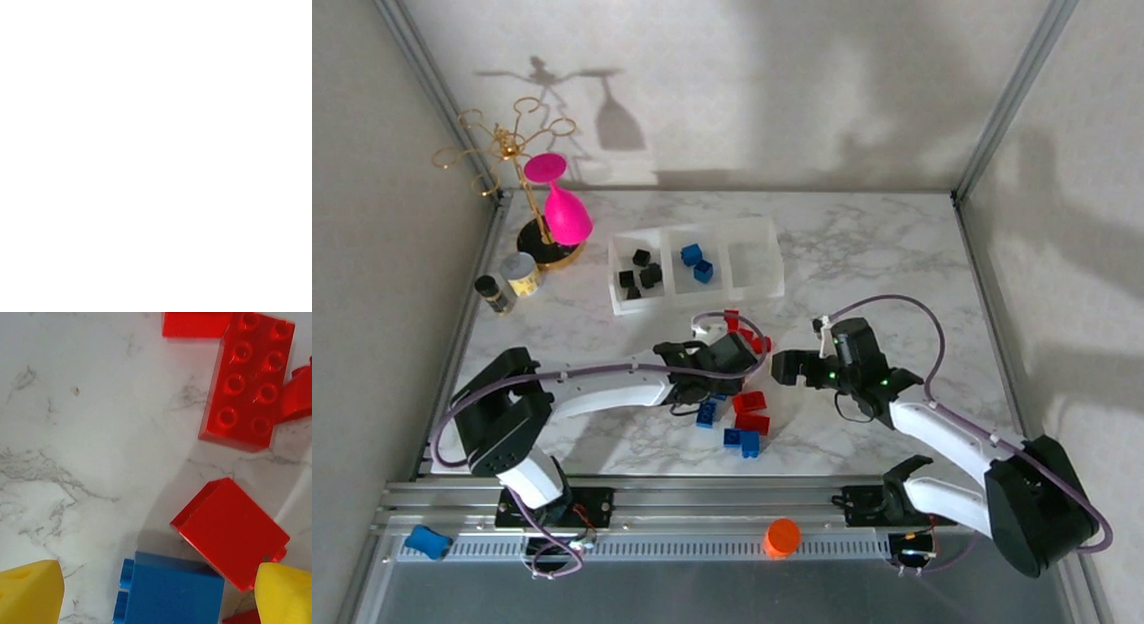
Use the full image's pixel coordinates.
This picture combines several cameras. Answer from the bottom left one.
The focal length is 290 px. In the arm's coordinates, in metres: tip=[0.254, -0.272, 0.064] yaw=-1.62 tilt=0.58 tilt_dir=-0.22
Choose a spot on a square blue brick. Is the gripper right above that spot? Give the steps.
Square blue brick: pixel (173, 609)
Where the gripper would land: (153, 562)
Gap right in the picture ≈ 0.008 m
Gap up in the picture ≈ -0.020 m
Picture right, in the arm's axes = (cos(yaw), sin(yaw)) = (cos(-1.62), sin(-1.62)) = (-0.049, -0.999)
Picture up, in the arm's axes = (-sin(yaw), cos(yaw)) = (0.999, -0.049)
Move = gap right × picture right + gap up × picture up = 0.008 × (-0.049, -0.999) + (-0.020) × (0.999, -0.049) = (-0.020, -0.007) m
Target = tip + move = (0.254, -0.272) + (-0.020, -0.007) = (0.234, -0.279) m
Distance to move = √((-0.020)² + (-0.007)²) = 0.021 m
Lined up (within 0.02 m)? 0.021 ≥ 0.02, so no
